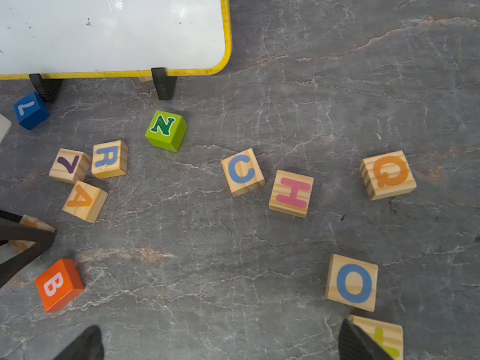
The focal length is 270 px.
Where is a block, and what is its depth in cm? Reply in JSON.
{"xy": [387, 173], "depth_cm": 21.0}
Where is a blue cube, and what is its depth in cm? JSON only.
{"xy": [31, 112], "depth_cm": 30.4}
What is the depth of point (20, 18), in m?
0.268
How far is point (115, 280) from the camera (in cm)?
23.9
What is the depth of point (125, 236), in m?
0.251
